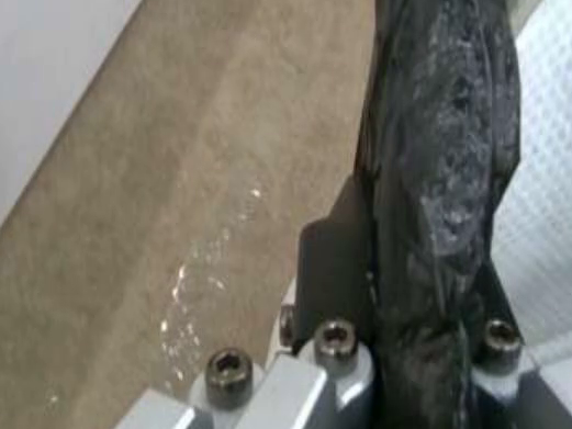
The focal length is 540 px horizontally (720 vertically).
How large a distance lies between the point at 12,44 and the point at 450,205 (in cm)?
54.6

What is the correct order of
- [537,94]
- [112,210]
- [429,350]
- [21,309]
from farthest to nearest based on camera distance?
[112,210], [21,309], [537,94], [429,350]

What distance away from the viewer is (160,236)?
0.630m

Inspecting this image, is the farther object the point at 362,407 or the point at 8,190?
the point at 8,190

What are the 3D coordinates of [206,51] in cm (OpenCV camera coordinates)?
(-10.9, -17.3, 76.7)

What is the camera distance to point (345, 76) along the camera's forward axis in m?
0.784

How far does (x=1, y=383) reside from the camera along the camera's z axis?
540mm

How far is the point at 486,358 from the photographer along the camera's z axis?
9.6 centimetres

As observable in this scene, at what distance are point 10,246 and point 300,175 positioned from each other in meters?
0.333

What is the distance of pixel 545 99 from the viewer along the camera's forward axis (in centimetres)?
14.5

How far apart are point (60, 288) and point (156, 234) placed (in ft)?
0.351

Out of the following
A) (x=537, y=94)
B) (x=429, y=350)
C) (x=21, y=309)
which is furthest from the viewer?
(x=21, y=309)

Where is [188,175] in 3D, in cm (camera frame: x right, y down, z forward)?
(-11.8, -3.7, 67.2)

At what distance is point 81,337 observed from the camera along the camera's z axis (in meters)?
0.569

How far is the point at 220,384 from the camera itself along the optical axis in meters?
0.095

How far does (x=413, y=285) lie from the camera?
0.095 meters

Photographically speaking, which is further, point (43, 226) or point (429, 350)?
point (43, 226)

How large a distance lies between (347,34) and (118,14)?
32.9cm

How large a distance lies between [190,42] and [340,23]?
23.2 cm

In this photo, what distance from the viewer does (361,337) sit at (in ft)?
0.337

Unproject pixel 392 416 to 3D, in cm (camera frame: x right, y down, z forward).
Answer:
(1.9, 2.7, 9.3)

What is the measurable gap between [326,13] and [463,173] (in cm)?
78.0

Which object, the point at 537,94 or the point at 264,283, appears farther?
the point at 264,283
